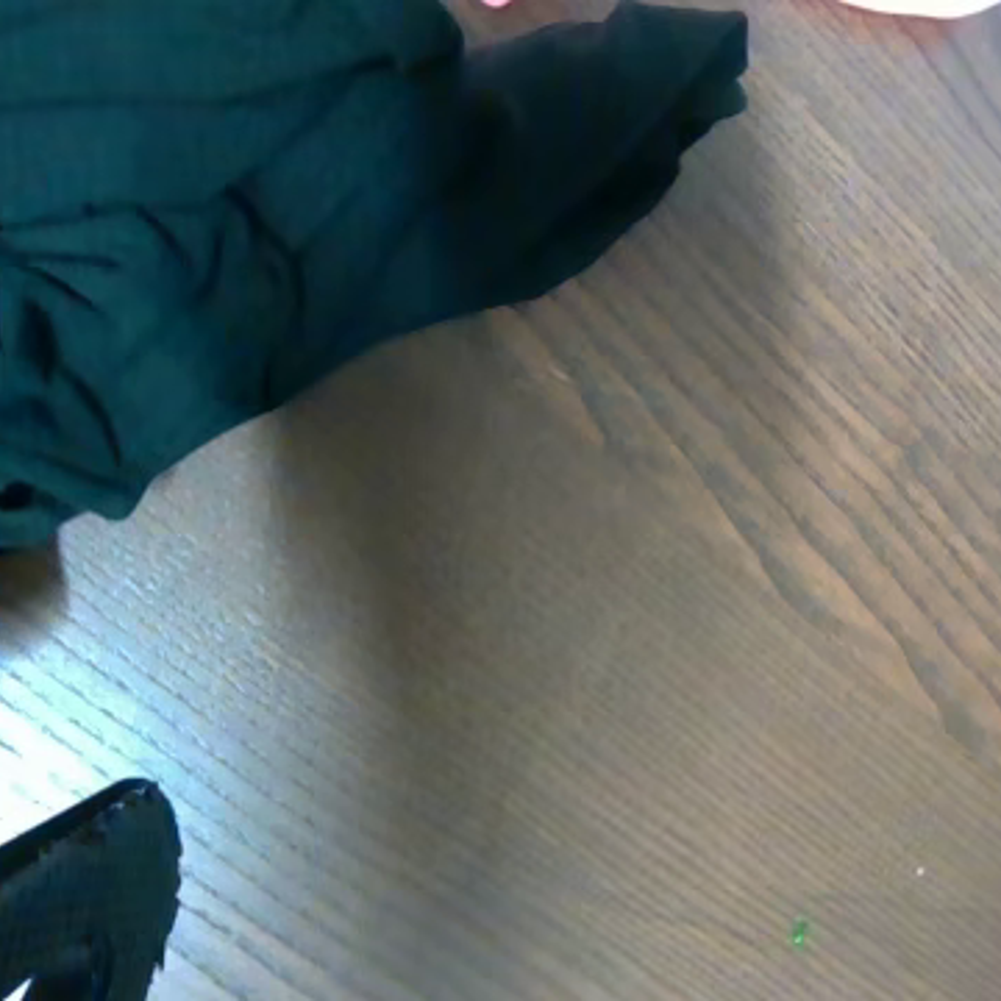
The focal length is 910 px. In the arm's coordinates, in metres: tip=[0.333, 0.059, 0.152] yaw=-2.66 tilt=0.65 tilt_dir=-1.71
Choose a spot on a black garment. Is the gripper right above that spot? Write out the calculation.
Black garment: pixel (70, 212)
Where the gripper would land: (345, 656)
Gap right in the picture ~ -0.063 m
Gap up in the picture ~ 0.096 m
Picture right, in the arm's axes = (cos(yaw), sin(yaw)) = (cos(-2.66), sin(-2.66)) = (-0.886, -0.463)
Picture up, in the arm's axes = (-sin(yaw), cos(yaw)) = (0.463, -0.886)
Move = gap right * picture right + gap up * picture up = -0.063 * (-0.886, -0.463) + 0.096 * (0.463, -0.886) = (0.100, -0.056) m
Target = tip + move = (0.333, 0.059) + (0.100, -0.056) = (0.433, 0.003) m
Distance to move = sqrt(0.100**2 + (-0.056)**2) = 0.115 m
Lined up (within 0.02 m)? 0.115 >= 0.02, so no
